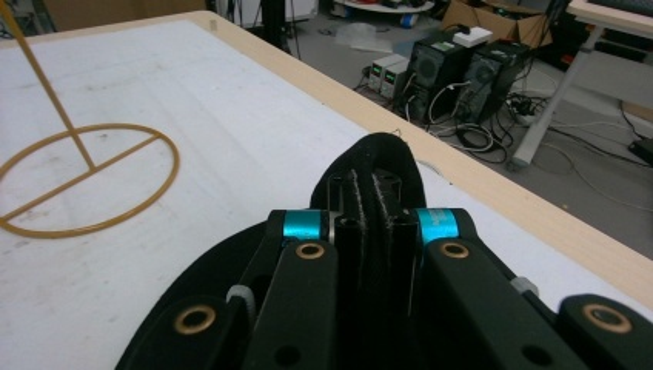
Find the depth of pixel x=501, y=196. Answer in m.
Approx. 0.336 m

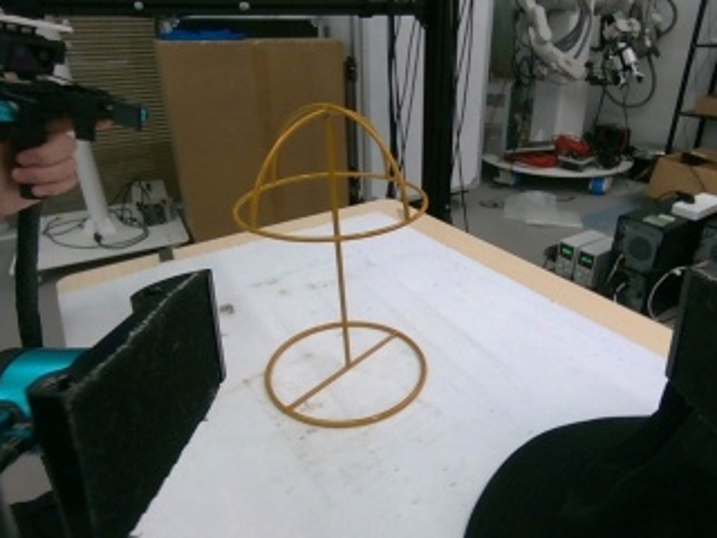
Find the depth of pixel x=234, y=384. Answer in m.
Approx. 0.476 m

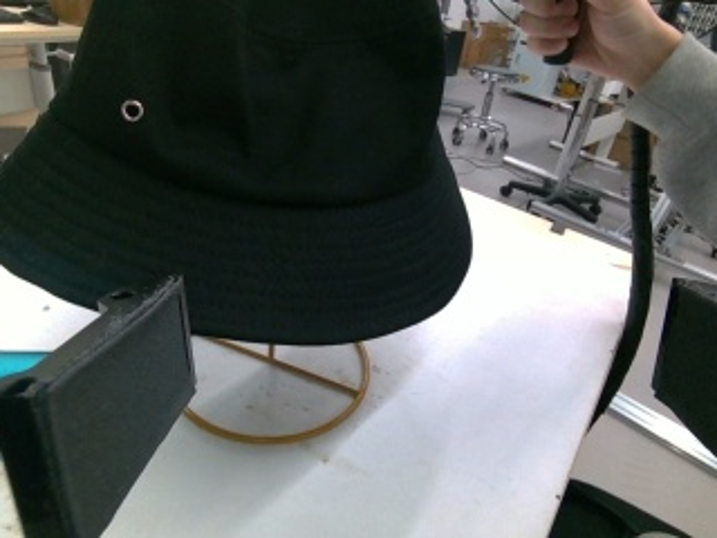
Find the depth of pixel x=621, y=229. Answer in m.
Approx. 2.375 m

